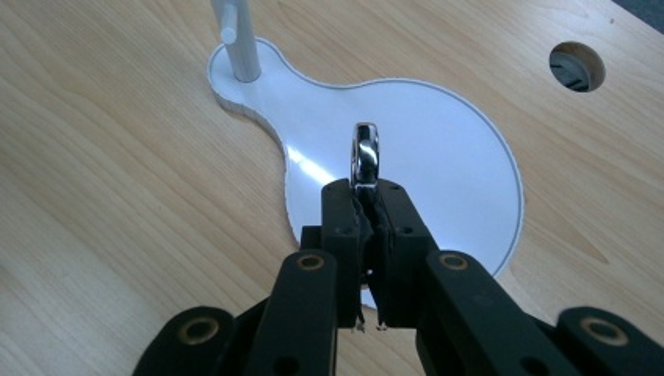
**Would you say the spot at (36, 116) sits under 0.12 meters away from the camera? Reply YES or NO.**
NO

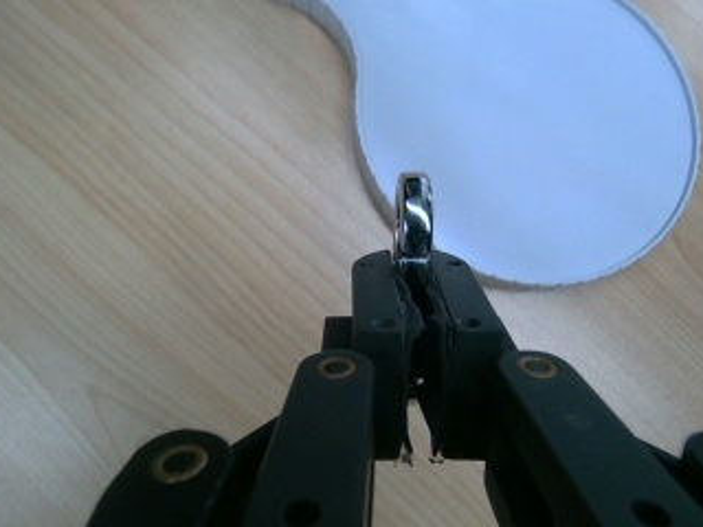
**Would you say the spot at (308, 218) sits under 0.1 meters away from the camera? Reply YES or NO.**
NO

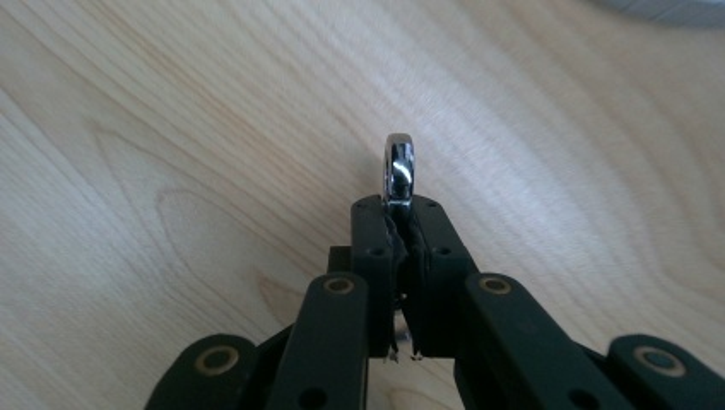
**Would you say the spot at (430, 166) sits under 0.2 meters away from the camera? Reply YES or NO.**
YES

